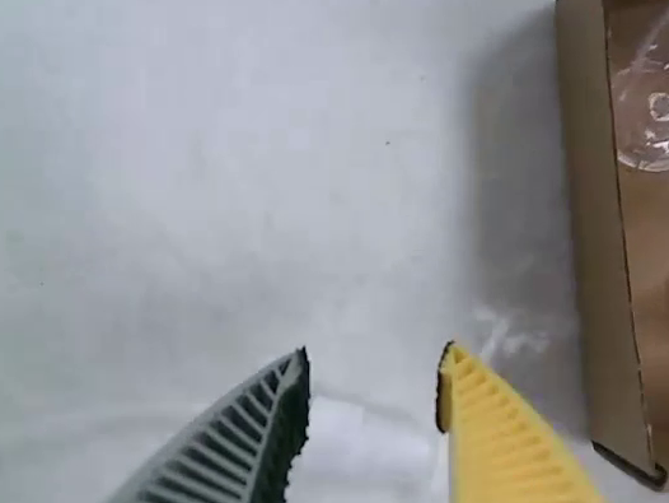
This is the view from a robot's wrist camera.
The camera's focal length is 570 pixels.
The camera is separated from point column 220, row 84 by 21 cm.
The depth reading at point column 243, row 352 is 20 cm.
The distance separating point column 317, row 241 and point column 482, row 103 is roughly 7 cm.
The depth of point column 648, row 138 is 19 cm.
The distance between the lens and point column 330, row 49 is 20 cm.
